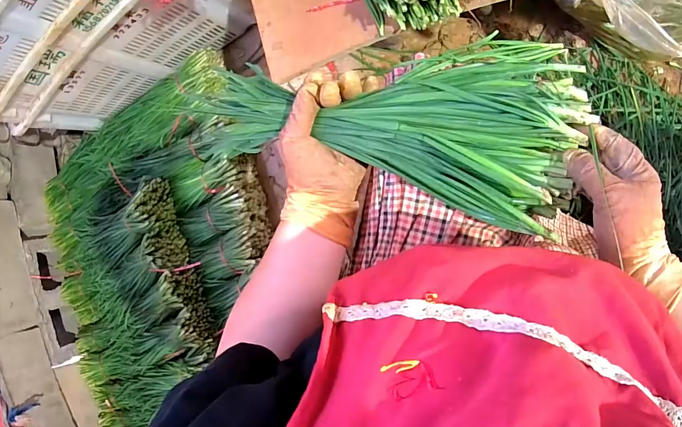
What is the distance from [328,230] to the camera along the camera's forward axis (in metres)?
0.337

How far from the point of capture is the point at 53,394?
774 millimetres

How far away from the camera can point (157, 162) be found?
85.1 cm

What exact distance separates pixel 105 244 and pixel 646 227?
1047 mm

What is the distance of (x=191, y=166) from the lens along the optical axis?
831 mm

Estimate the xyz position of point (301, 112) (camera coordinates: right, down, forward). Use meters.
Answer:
(-0.033, -0.086, 0.322)

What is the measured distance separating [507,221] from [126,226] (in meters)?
0.823

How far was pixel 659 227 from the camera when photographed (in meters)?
0.207

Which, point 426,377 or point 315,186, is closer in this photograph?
point 426,377

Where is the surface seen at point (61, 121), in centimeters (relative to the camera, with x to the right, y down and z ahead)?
(-70.2, -25.7, 77.7)

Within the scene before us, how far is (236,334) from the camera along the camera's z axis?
311 millimetres

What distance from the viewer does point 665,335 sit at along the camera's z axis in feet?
0.477

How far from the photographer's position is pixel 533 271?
6.98 inches

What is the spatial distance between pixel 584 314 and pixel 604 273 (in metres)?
0.034

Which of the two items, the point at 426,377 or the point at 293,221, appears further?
the point at 293,221

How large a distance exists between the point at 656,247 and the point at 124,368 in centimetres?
112.3

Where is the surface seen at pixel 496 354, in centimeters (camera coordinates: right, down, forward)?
(6.5, 5.7, 14.4)

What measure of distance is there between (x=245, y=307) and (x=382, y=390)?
202 millimetres

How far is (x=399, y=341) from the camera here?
16.4 cm

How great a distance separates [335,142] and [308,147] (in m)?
0.024
